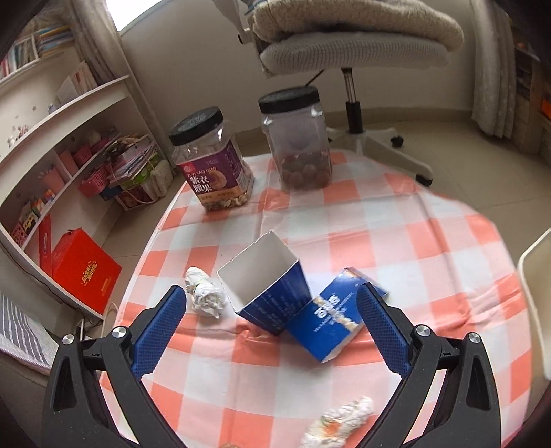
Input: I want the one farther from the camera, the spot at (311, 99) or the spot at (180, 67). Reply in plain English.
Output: The spot at (180, 67) is more distant.
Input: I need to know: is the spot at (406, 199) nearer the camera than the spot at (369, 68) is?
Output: Yes.
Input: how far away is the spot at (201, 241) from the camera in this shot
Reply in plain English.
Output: The depth is 34 centimetres.
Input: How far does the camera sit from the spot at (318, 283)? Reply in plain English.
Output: Around 24 centimetres.
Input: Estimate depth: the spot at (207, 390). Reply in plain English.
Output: Depth: 18 centimetres.
